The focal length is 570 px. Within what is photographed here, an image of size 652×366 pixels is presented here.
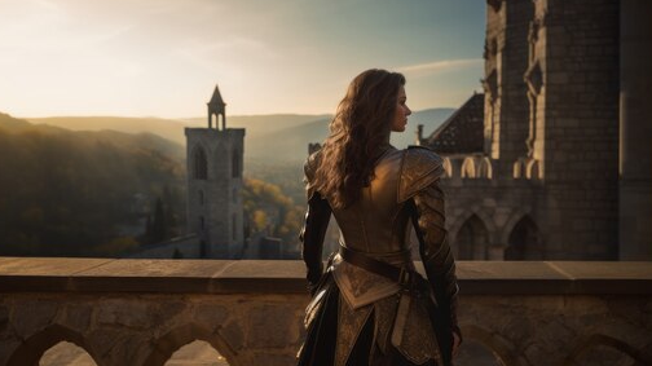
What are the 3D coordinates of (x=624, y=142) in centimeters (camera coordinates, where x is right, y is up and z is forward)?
(618, 83, 1178)

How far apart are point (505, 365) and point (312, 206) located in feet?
5.39

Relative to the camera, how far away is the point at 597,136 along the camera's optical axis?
13766 mm

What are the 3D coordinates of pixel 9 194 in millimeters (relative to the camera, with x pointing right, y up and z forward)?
(-32581, -1203, 58742)

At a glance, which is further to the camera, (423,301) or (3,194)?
(3,194)

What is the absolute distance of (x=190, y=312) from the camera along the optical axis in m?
3.44

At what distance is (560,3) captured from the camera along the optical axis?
44.7 feet

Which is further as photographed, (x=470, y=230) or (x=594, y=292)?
(x=470, y=230)

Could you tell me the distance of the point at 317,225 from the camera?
2.79m

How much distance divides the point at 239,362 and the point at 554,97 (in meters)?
12.5

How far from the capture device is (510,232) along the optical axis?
15490 millimetres

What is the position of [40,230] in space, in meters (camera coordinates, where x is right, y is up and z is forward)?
(-28.47, -4.78, 56.94)

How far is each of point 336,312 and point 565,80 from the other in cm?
1292

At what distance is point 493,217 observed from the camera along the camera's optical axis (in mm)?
15566

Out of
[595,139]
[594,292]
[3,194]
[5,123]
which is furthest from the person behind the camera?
[5,123]

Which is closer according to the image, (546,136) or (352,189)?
(352,189)

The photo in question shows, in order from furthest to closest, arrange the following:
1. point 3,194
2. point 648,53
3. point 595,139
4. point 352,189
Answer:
point 3,194 → point 595,139 → point 648,53 → point 352,189

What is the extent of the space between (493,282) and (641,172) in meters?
10.2

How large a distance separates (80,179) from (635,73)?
6806cm

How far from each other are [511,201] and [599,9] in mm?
5119

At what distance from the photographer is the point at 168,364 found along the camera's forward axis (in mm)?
7897

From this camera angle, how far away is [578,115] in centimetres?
1379

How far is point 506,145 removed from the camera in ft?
58.7
